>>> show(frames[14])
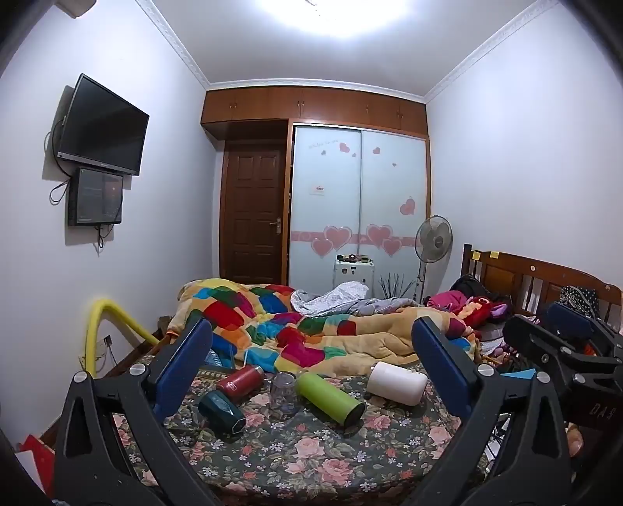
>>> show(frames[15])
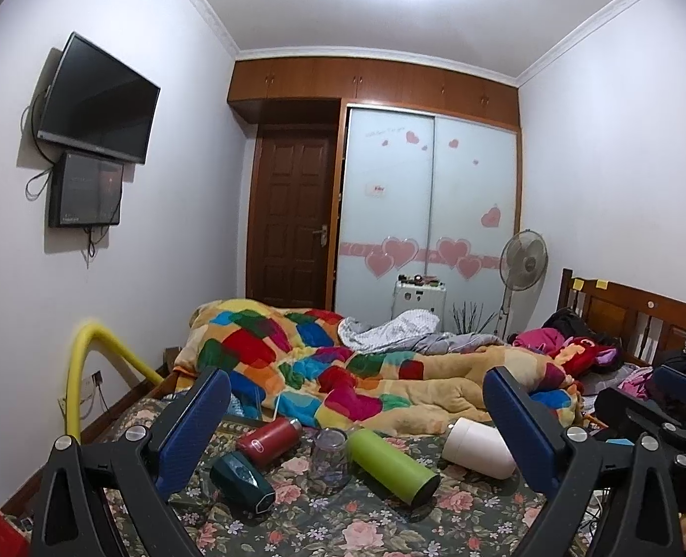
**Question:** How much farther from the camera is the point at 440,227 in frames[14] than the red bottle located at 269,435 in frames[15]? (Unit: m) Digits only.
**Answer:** 1.47

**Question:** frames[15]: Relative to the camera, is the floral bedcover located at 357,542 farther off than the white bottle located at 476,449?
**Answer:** No

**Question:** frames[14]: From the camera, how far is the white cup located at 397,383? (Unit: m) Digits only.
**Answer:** 0.46

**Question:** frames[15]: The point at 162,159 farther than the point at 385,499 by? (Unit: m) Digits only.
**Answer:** 1.14

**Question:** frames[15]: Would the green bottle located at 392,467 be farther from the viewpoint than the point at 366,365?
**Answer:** No

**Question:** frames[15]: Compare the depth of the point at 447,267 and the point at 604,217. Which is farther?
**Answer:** point at 447,267

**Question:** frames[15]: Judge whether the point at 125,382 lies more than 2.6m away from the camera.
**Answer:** No

